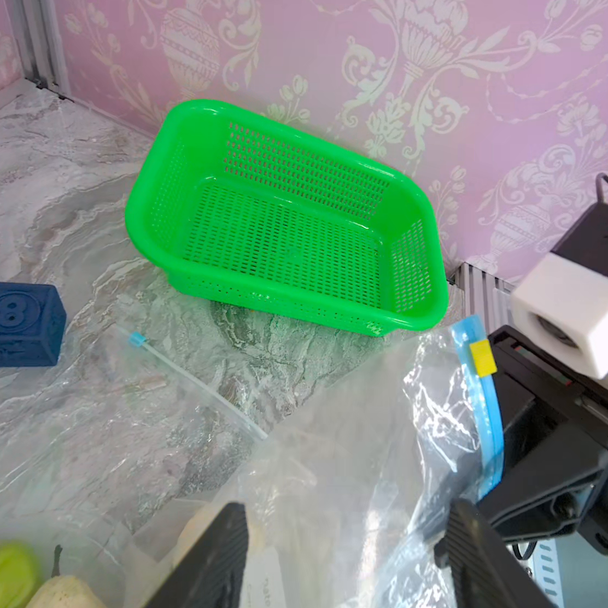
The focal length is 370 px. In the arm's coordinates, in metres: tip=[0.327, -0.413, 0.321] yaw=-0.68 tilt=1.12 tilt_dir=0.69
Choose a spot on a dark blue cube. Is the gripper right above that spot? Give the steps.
Dark blue cube: at (15, 324)
Going straight down, the gripper lands at: (217, 564)
Gap right in the image ≈ -0.203 m
Gap up in the image ≈ 0.155 m
Image right, in the arm's axes = (cos(yaw), sin(yaw)) = (cos(-0.68), sin(-0.68)) = (0.778, -0.629)
Image up, in the arm's axes = (-sin(yaw), cos(yaw)) = (0.629, 0.778)
Move = gap right * image right + gap up * image up = -0.203 * (0.778, -0.629) + 0.155 * (0.629, 0.778) = (-0.060, 0.248) m
Target = tip + move = (0.327, -0.413) + (-0.060, 0.248) = (0.267, -0.165) m
Length of the move = sqrt((-0.060)^2 + 0.248^2) = 0.255 m
Lined up (within 0.02 m)? 0.255 >= 0.02, so no
